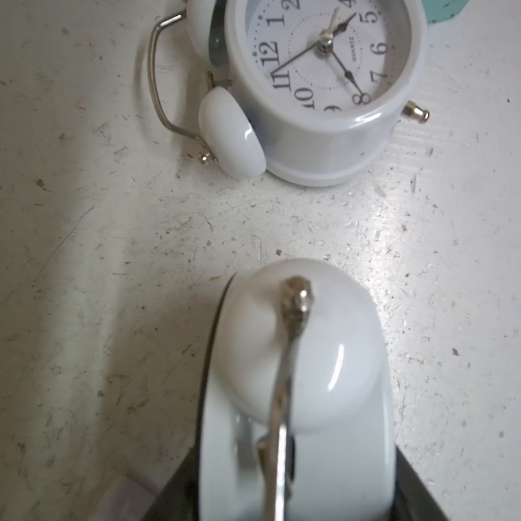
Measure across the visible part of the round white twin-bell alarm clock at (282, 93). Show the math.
True size ≈ 12.1 cm
Edges: (150, 93), (411, 93)
Size in pixels = 411 − 150 = 261 px
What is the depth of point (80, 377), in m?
0.138
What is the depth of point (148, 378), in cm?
14.3
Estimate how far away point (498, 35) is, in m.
0.191
